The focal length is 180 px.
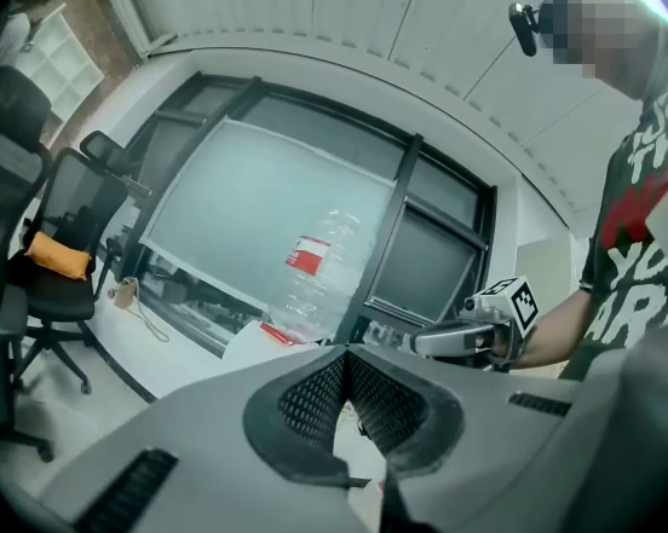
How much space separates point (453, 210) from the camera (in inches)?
55.95

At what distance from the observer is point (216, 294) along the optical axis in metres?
1.167

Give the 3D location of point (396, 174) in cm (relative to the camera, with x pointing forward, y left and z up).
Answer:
(132.8, -50.1, 74.4)

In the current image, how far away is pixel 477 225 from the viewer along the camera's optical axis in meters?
1.423

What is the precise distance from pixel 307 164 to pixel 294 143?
24.8 centimetres

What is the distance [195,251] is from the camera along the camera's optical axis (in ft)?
3.689

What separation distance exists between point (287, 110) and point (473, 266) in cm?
219.9

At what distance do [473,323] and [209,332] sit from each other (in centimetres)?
143.9

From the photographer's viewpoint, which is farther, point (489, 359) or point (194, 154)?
point (194, 154)

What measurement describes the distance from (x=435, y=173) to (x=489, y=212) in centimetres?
63.3

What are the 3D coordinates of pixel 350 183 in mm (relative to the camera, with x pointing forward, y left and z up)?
(1271, -118, 619)

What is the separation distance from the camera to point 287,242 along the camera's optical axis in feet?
3.900

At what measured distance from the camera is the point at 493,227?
1.264m

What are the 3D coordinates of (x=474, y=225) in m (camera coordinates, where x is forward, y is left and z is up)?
(1.431, -1.327, 0.380)

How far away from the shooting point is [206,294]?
3.814ft

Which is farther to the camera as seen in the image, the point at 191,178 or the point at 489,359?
the point at 191,178

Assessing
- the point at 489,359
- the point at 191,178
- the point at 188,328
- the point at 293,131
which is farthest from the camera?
the point at 293,131

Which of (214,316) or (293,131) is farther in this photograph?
(293,131)

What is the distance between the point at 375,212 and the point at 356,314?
28.74 inches

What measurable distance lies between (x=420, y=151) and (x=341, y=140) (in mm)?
732

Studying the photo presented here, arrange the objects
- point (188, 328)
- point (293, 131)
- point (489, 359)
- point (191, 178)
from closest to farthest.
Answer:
point (489, 359) < point (188, 328) < point (191, 178) < point (293, 131)

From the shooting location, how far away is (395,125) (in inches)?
52.01

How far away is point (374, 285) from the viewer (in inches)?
44.14
